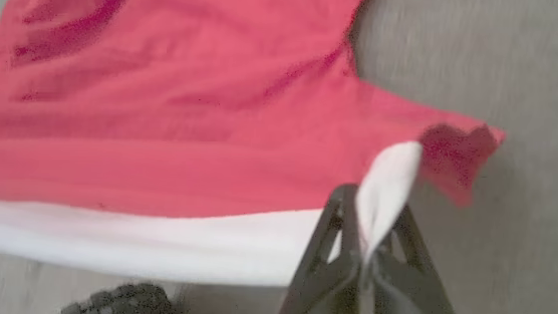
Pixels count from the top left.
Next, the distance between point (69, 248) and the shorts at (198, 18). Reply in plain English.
distance from point (69, 248) to the shorts at (198, 18) is roughly 126 millimetres

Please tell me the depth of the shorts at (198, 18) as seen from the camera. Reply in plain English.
The camera sees the shorts at (198, 18) at a depth of 265 millimetres.

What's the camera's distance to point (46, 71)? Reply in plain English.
The distance from the camera to point (46, 71) is 304 millimetres.

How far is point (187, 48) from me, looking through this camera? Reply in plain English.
The distance between the lens and point (187, 48) is 267 millimetres.

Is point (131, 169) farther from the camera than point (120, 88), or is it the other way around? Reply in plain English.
When point (131, 169) and point (120, 88) are compared by camera distance, the farther is point (120, 88).

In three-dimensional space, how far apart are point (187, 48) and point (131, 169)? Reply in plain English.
Measured in 3D, the distance from point (187, 48) to point (131, 169) is 71 millimetres.

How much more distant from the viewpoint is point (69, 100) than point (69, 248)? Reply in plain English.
The distance from the camera to point (69, 100) exceeds that to point (69, 248) by 66 millimetres.

